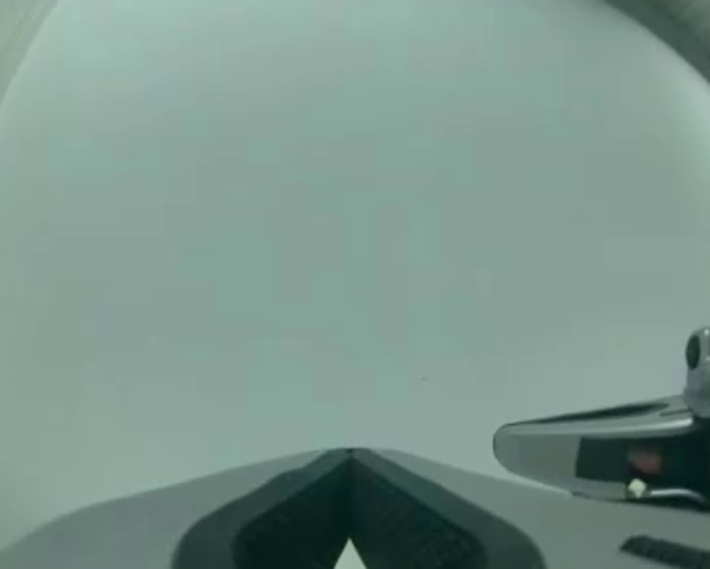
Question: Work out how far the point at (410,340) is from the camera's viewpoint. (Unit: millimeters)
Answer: 324 mm.

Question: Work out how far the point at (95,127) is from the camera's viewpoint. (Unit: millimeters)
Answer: 302 mm.

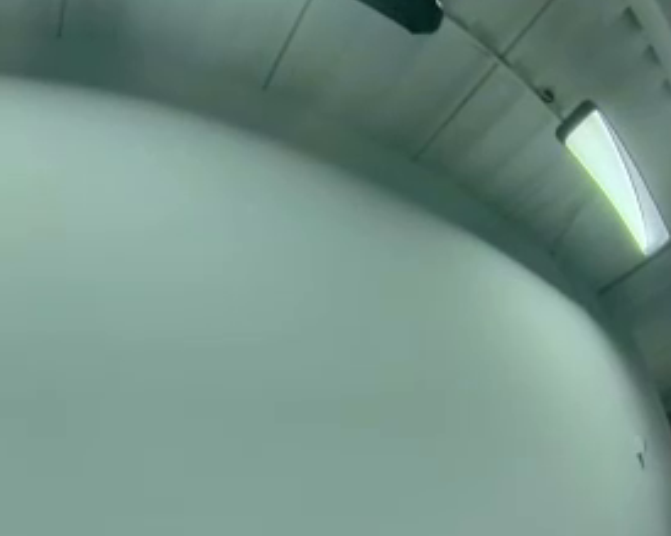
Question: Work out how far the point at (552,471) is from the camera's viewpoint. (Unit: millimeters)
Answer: 801 mm.

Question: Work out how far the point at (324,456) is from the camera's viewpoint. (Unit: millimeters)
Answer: 466 mm.

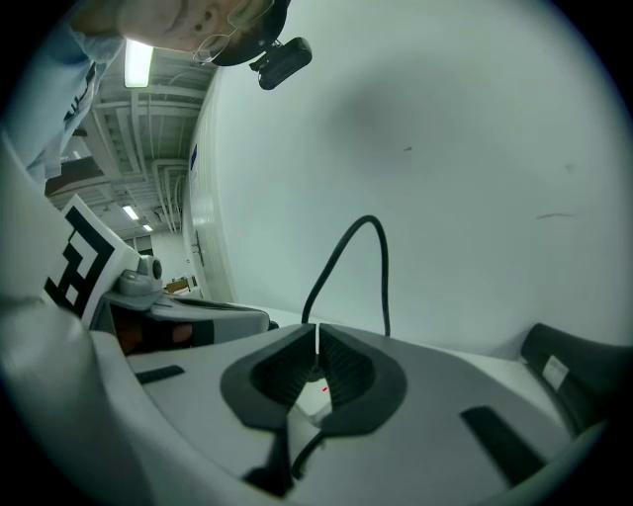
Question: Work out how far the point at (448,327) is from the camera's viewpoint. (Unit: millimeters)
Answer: 128 mm.

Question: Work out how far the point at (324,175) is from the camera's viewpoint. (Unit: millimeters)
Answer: 196 mm.

